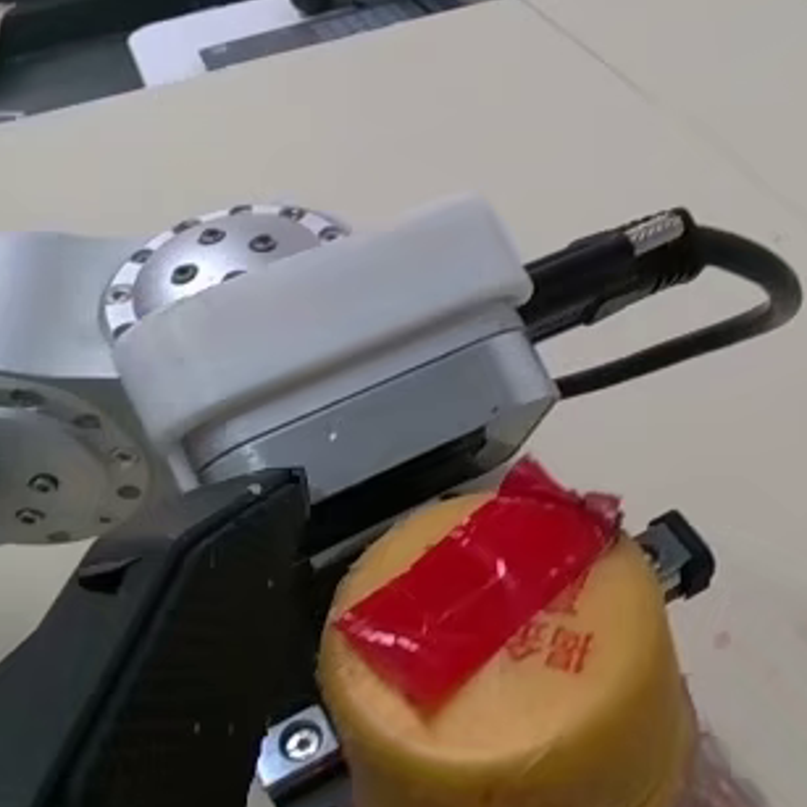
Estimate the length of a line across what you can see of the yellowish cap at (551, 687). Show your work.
Real size ≈ 2.8 cm
Edge pixels: (342, 739), (674, 657)
Apparent size = √((674 − 342)² + (739 − 657)²) = 342 px
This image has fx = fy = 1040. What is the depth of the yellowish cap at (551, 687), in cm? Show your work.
Distance = focal length × real size / apparent size = 1040 × 2.8 / 342 = 8.5 cm
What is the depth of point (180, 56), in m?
1.073
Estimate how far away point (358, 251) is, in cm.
12.2
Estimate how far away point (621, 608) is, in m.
0.084
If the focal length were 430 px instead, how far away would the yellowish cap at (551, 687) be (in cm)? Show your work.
Distance = focal length × real size / apparent size = 430 × 2.8 / 342 = 3.5 cm
